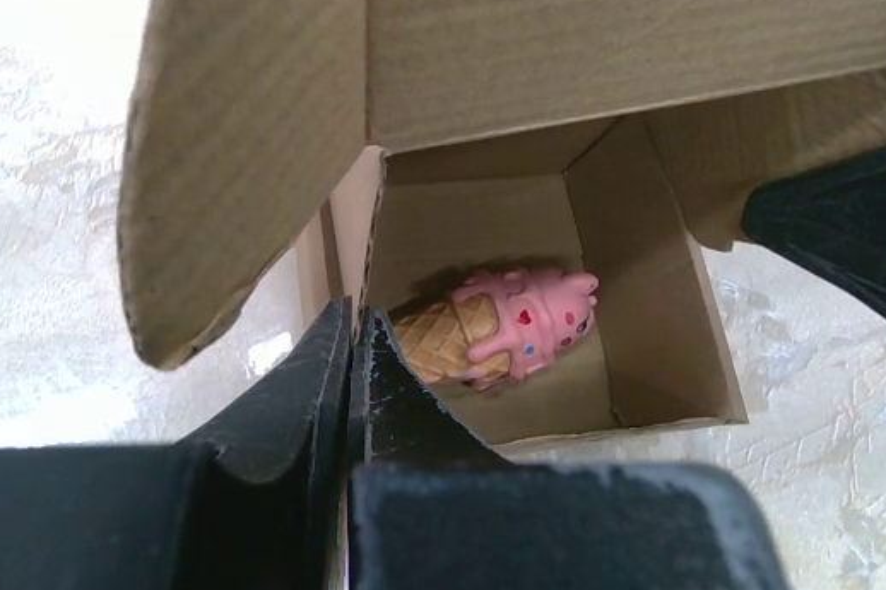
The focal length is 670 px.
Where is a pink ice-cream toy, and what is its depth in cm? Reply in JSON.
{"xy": [503, 327], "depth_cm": 21.2}
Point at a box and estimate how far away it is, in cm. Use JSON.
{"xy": [585, 19], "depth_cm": 8.5}
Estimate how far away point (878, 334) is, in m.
0.27
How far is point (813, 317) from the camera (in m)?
0.26
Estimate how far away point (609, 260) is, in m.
0.23
